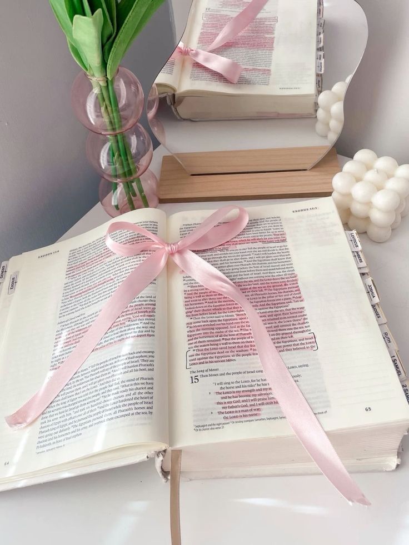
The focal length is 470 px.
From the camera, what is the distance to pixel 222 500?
452mm

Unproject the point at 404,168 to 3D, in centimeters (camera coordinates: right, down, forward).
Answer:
(26, -14, 62)

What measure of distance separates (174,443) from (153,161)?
53 cm

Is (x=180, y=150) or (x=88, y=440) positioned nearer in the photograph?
(x=88, y=440)

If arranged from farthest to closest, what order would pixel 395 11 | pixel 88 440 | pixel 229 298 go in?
pixel 395 11, pixel 229 298, pixel 88 440

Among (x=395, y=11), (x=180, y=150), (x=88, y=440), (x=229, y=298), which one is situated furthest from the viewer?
(x=180, y=150)

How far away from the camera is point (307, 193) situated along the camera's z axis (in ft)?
2.38

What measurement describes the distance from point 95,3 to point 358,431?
0.50 meters

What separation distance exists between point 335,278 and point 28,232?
456mm

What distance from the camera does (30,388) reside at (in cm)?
49

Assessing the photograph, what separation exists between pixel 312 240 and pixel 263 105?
263mm

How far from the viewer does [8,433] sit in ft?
1.52

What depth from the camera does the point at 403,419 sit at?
0.42m

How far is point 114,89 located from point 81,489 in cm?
45

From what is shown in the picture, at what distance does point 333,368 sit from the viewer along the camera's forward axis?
47 cm

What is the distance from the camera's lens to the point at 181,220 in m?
0.63

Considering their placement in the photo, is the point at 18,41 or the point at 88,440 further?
the point at 18,41

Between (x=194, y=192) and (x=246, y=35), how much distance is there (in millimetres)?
240

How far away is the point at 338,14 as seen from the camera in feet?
2.15

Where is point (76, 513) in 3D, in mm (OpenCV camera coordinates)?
(-121, 229, 448)

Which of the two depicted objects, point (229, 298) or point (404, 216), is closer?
point (229, 298)

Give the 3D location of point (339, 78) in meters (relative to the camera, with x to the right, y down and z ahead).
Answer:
(0.20, -0.28, 0.69)

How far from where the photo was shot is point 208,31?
2.20 ft
